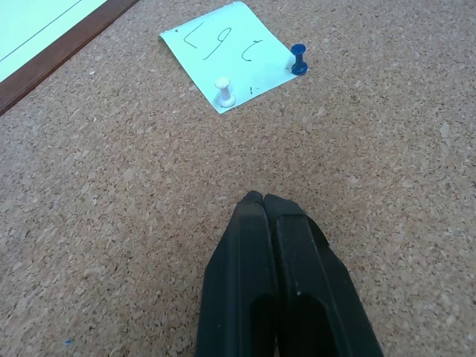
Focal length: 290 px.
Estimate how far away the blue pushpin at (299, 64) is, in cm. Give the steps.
Actual span ≈ 1.4 cm
Endpoints: (298, 44), (300, 75)
Span in pixels = √((300 − 298)² + (75 − 44)²) = 31 px
Depth = focal length × actual span / span in pixels = 290 × 1.4 / 31 = 13.1 cm
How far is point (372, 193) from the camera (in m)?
0.106
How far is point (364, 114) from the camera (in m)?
0.125
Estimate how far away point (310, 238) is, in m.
0.069
